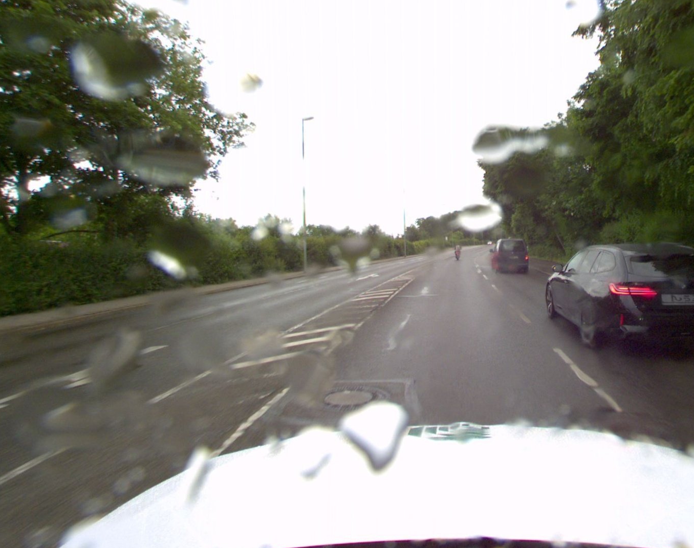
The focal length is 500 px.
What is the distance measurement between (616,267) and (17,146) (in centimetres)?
1716

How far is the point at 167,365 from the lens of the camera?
723 cm

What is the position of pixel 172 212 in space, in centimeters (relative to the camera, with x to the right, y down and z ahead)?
(-814, -306, 2613)

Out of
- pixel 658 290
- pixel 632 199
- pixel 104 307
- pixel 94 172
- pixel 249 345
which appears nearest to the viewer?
pixel 658 290

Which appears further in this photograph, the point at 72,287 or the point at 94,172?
the point at 94,172

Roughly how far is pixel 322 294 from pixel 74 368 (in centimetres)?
925

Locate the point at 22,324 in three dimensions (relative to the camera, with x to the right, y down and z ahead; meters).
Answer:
(-7.28, 1.09, 13.35)

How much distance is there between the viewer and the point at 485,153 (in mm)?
35636

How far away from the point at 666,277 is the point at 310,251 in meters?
33.9

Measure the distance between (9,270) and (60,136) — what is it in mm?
3733

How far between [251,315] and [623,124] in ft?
43.3

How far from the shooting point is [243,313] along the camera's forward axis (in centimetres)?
1302

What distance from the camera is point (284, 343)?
8205mm

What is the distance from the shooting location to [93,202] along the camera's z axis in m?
19.8

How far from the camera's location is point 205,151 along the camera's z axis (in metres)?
20.9

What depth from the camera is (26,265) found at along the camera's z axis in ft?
50.6

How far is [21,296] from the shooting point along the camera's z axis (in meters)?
15.3

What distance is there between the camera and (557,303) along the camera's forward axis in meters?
9.09

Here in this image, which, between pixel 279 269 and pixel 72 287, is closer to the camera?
pixel 72 287

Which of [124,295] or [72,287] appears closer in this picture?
[72,287]

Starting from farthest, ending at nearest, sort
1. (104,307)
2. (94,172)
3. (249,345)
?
(94,172) → (104,307) → (249,345)

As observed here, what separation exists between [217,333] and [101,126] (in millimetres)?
10040

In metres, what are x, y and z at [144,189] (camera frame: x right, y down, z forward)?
(-7.46, -3.26, 20.69)
